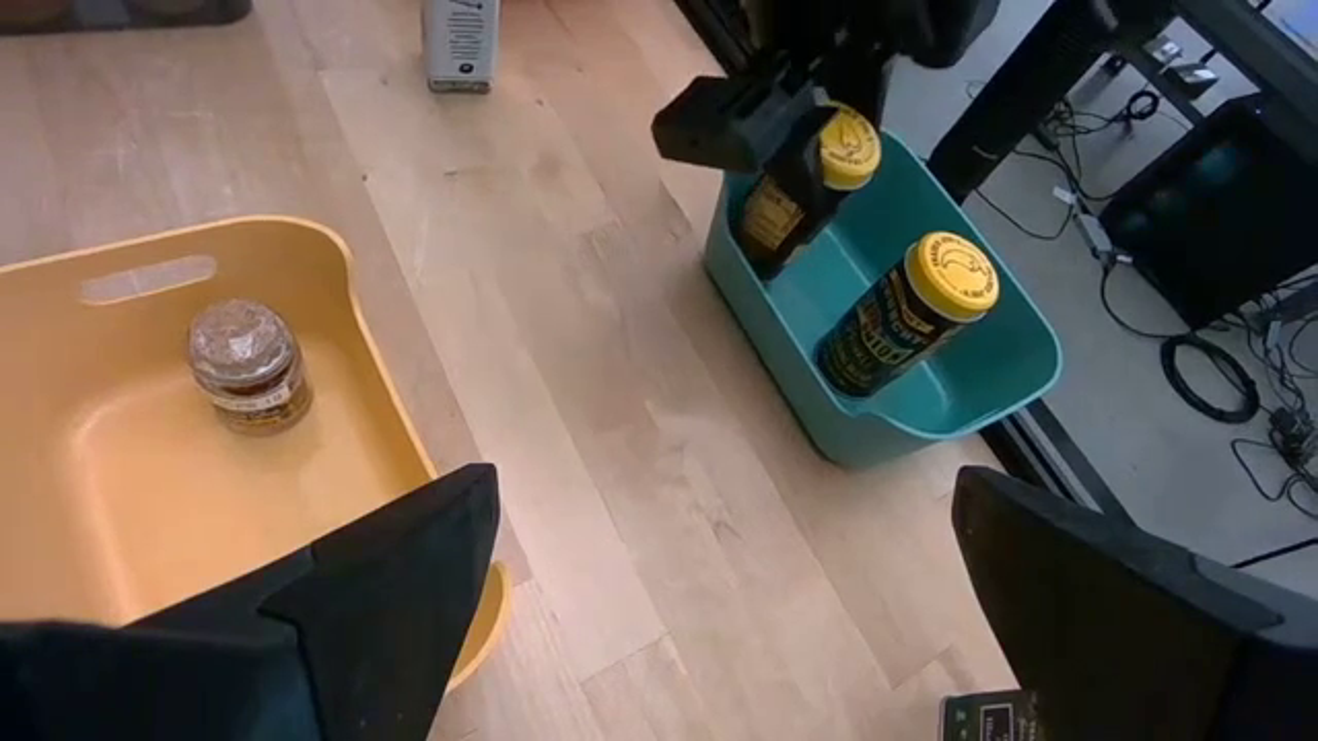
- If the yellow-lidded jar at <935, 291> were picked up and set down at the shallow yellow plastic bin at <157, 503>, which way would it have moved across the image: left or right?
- left
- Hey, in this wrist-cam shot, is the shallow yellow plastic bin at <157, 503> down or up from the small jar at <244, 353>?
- down
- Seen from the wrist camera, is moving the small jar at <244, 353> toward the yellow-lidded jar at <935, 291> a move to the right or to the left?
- right
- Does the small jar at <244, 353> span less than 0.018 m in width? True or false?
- false
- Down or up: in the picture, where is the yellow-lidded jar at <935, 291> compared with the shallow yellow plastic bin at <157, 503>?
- up
